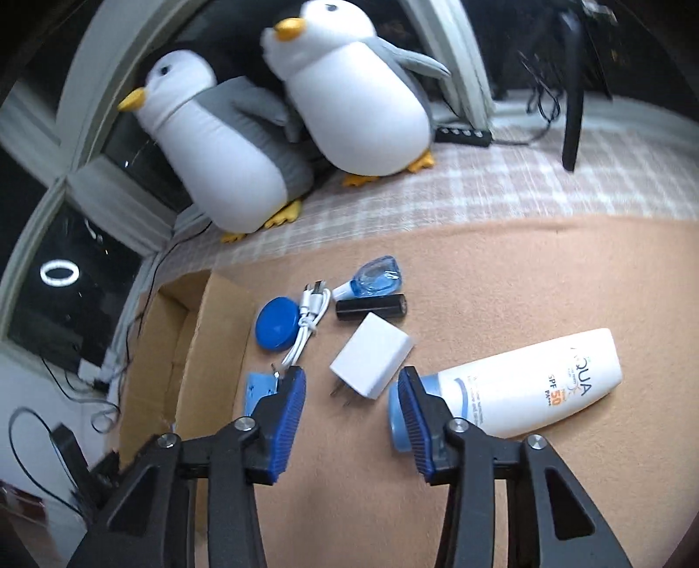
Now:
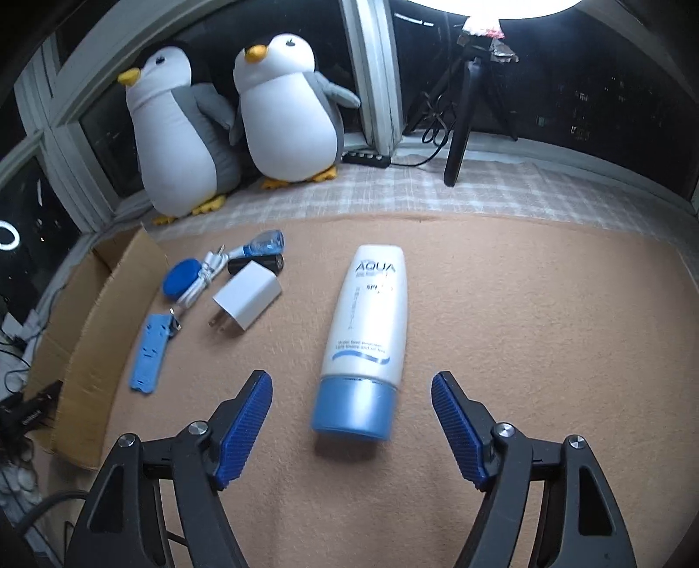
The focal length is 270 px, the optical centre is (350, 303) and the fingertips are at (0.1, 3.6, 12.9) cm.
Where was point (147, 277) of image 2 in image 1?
[234, 327]
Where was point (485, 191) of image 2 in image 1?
[607, 177]
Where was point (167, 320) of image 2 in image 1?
[272, 383]
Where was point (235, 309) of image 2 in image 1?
[363, 386]
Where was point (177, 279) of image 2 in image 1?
[271, 327]
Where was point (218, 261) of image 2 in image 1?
[320, 302]
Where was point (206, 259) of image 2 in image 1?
[304, 301]
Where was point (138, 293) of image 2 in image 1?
[228, 347]
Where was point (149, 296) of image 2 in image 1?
[241, 346]
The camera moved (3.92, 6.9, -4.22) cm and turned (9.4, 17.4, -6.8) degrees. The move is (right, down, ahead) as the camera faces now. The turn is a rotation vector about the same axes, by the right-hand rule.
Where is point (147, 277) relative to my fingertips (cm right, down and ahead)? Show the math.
Match in image 1: (234, 327)
Lens distortion: too large to triangulate
Depth ≈ 23.0 cm
Right of the camera ≈ -22.0 cm
Down from the camera ≈ -2.8 cm
From the fingertips = (right, down, depth) - fingertips = (-22.0, -2.8, 23.0) - (0.1, 3.6, 12.9) = (-22.1, -6.4, 10.1) cm
Between the fingers? no
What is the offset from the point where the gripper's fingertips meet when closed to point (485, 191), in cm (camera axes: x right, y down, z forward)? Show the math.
Match in image 1: (607, 177)
Lens distortion: too large to triangulate
Depth ≈ 26.7 cm
Right of the camera ≈ 15.6 cm
Down from the camera ≈ -13.0 cm
From the fingertips = (right, down, depth) - fingertips = (15.6, -13.0, 26.7) - (0.1, 3.6, 12.9) = (15.5, -16.6, 13.8) cm
Between the fingers? no
